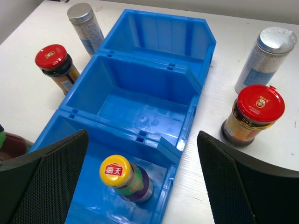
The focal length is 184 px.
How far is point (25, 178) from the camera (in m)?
0.076
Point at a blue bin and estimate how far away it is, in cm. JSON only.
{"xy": [140, 75], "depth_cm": 39.8}
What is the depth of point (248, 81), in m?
0.382
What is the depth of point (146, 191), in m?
0.275
